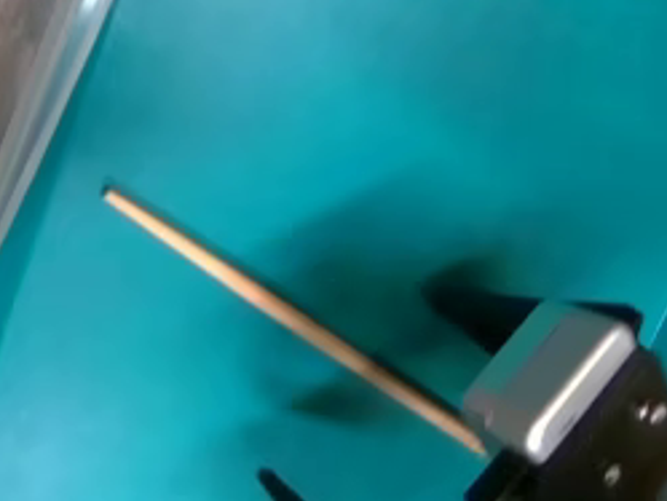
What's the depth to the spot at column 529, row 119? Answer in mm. About 336 millimetres.
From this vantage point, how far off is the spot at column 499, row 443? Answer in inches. About 8.5 inches.
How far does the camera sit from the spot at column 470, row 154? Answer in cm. About 33.2 centimetres.
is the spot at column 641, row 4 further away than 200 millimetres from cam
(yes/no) Yes.
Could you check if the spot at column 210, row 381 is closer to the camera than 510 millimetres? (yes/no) Yes.
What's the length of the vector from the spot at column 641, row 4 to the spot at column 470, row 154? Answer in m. About 0.088 metres.
